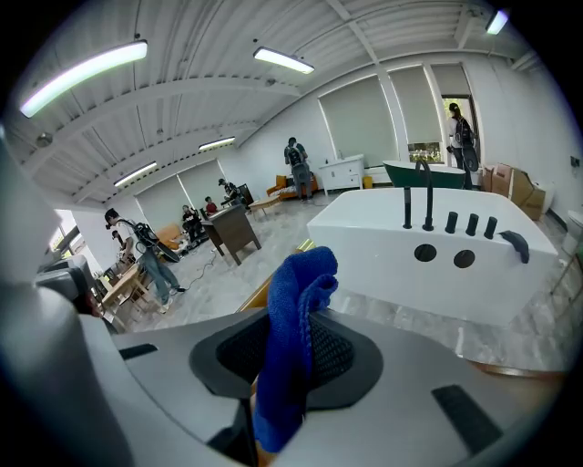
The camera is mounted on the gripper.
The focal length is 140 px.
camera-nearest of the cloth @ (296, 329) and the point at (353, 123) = the cloth @ (296, 329)
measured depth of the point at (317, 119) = 270 centimetres
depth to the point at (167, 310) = 151 centimetres
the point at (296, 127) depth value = 311 centimetres
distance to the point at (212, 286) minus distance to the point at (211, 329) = 161 centimetres
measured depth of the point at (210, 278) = 187 centimetres
